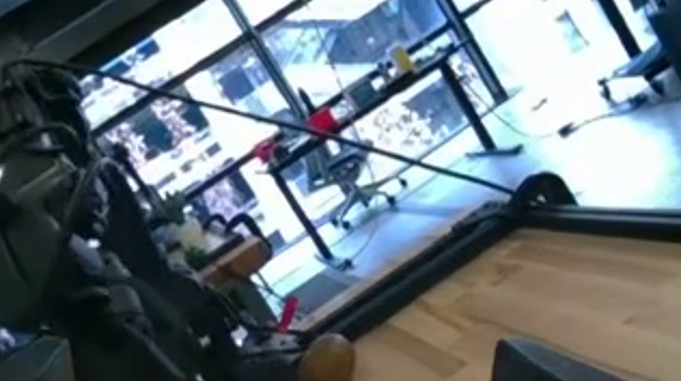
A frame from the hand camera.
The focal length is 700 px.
**Question:** What's farther from the viewpoint: the spot at (324,113) or the spot at (634,151)? Use a full sentence.
**Answer:** Out of the spot at (324,113) and the spot at (634,151), the one further from the camera is the spot at (324,113).

**Question:** How far is the spot at (490,123) from where the picture was taken? Report lengths in m. Use a full sentence.
**Answer:** By my estimate, the spot at (490,123) is 4.45 m from the camera.

**Question:** Camera-to-spot at (287,50) range? Report lengths in m. Use a full sentence.
**Answer:** The photo places the spot at (287,50) at a depth of 4.29 m.

**Question:** Tell me the distance from the viewpoint to the spot at (427,39). Report lengths in m. Use a full sentence.
**Answer:** The z-distance from the camera to the spot at (427,39) is 4.44 m.

**Question:** What's the range from the camera to the spot at (177,65)? Report lengths in m. Use a full sentence.
**Answer:** The depth at the spot at (177,65) is 4.18 m.

**Question:** What's the depth of the spot at (229,78) in this frame? Report lengths in m. Use a full sentence.
**Answer:** The estimated depth of the spot at (229,78) from the camera is 4.23 m.

**Question:** What distance separates the spot at (427,39) from the spot at (490,123)? Report lengths in m. Use a full sentence.
**Answer:** distance from the spot at (427,39) to the spot at (490,123) is roughly 0.63 m

